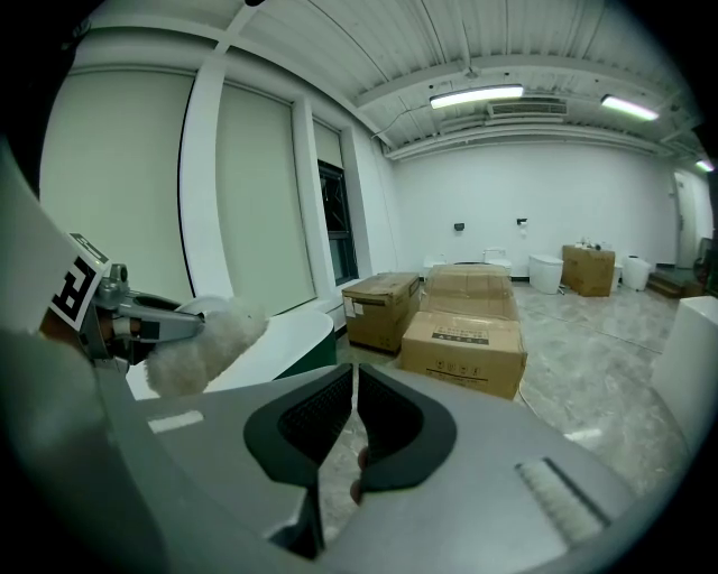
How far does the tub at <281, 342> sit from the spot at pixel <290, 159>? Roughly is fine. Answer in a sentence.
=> I get 1510 mm.
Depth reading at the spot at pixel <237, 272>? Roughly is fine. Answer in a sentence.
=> The spot at pixel <237, 272> sits about 1003 mm away.
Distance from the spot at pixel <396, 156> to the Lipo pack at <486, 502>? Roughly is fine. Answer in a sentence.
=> I don't see the Lipo pack anywhere in the frame.
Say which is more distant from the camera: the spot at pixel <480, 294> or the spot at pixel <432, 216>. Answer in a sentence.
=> The farther one is the spot at pixel <432, 216>.
